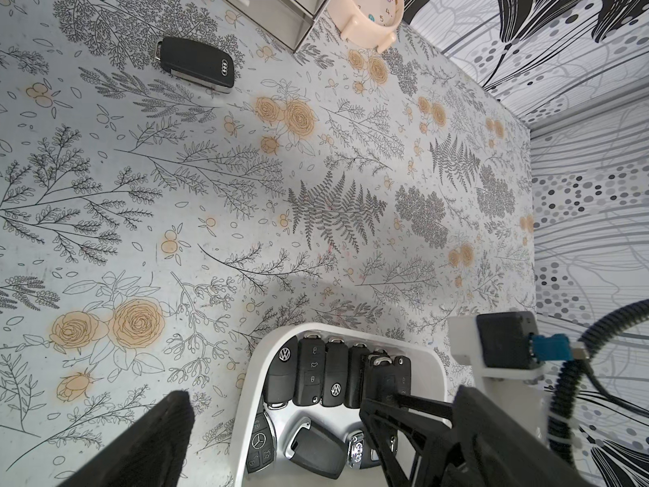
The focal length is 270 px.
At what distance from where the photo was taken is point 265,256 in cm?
29.6

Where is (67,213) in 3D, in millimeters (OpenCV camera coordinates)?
(-203, -22, 211)

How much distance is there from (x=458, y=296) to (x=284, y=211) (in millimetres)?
341

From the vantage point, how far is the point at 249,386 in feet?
0.770

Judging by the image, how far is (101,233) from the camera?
221 mm

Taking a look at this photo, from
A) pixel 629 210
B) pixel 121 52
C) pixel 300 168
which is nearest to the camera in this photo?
pixel 121 52

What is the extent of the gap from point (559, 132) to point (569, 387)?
2.624 ft

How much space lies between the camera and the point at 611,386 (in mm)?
575

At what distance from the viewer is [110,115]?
9.16 inches

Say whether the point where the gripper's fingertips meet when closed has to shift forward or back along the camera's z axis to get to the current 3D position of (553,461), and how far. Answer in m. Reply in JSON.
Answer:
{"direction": "back", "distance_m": 0.031}

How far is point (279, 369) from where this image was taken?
0.272 m

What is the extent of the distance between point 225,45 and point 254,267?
227mm

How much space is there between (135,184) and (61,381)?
15.3 centimetres

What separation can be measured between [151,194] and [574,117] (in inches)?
35.92

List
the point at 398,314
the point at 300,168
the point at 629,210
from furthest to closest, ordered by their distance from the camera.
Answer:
the point at 629,210 → the point at 398,314 → the point at 300,168

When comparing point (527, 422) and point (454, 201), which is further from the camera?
point (454, 201)

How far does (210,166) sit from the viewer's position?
0.899 ft

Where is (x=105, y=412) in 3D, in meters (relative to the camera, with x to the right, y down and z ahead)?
(-0.174, 0.126, 0.212)

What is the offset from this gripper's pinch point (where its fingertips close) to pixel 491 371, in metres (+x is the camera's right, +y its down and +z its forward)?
(0.105, 0.023, 0.076)

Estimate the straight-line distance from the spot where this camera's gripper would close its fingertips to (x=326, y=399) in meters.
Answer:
0.231

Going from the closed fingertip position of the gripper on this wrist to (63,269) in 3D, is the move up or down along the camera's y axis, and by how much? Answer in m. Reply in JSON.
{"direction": "up", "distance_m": 0.032}

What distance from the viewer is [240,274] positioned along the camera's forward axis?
28.0cm

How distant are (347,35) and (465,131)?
0.295 meters

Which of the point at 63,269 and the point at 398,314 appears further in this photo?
the point at 398,314

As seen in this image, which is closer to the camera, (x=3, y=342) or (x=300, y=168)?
(x=3, y=342)

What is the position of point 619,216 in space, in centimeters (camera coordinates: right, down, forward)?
(63.7, -5.5, 60.6)

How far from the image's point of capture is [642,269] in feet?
1.864
